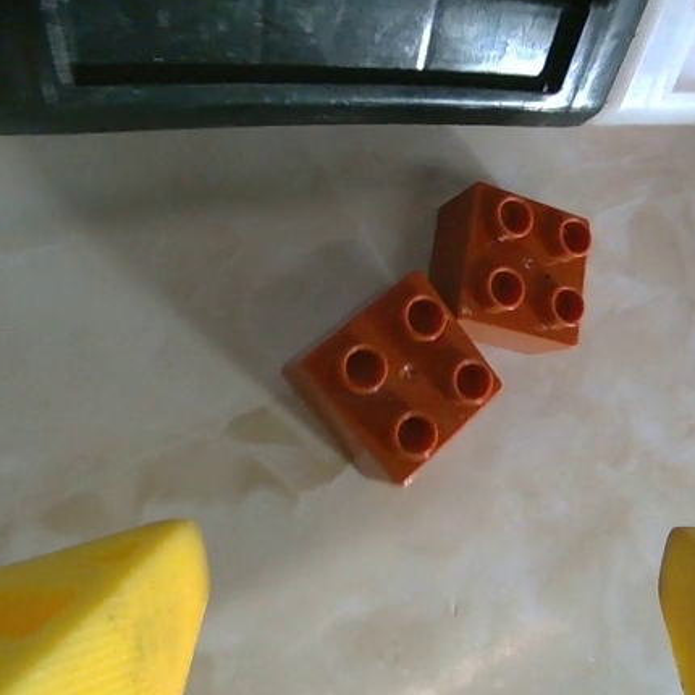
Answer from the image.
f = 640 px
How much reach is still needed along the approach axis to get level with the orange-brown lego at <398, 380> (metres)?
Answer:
0.04
